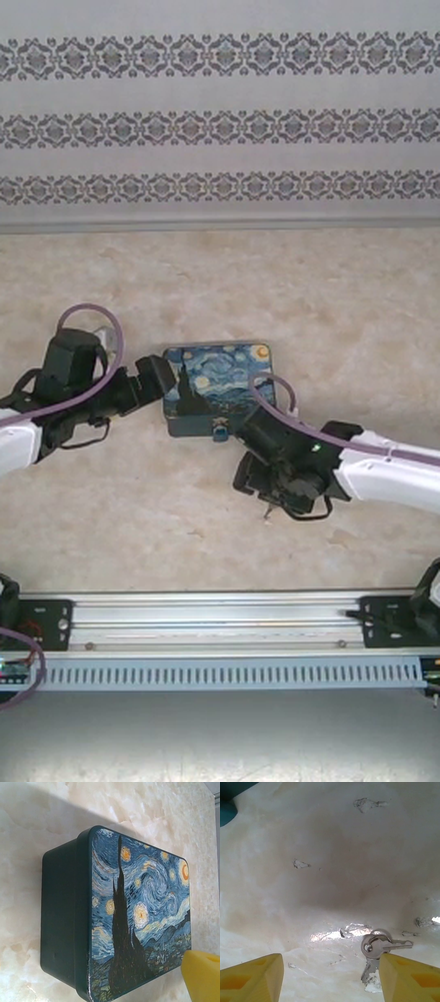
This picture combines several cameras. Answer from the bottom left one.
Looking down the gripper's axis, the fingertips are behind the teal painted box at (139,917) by 65 millimeters.
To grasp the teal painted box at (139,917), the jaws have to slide right.
